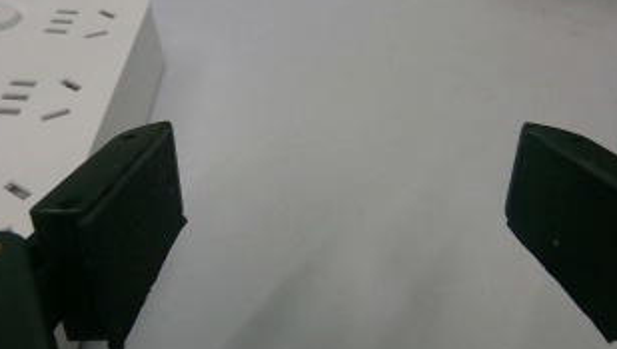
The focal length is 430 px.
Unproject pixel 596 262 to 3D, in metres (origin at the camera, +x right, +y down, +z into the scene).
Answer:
(0.052, 0.016, 0.077)

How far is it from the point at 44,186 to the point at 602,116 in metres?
0.22

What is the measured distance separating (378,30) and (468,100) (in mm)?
65

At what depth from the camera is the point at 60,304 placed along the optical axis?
0.07 metres

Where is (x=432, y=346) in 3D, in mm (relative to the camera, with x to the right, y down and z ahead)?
(36, 49, 124)

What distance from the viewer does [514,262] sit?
14.4 centimetres

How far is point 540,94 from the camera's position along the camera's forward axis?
20.4cm

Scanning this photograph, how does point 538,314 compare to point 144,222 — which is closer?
point 144,222

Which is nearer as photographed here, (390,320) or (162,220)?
(162,220)

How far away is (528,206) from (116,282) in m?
0.08

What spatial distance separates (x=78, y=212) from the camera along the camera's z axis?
66 millimetres

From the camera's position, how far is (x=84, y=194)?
70 millimetres

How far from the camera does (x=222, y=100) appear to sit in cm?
18.5

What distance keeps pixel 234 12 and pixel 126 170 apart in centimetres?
17.4

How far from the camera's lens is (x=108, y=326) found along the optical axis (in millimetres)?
72

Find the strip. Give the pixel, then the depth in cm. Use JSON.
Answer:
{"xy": [0, 128], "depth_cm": 12.4}

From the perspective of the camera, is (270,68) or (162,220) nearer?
(162,220)

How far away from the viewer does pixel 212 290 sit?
0.427 ft
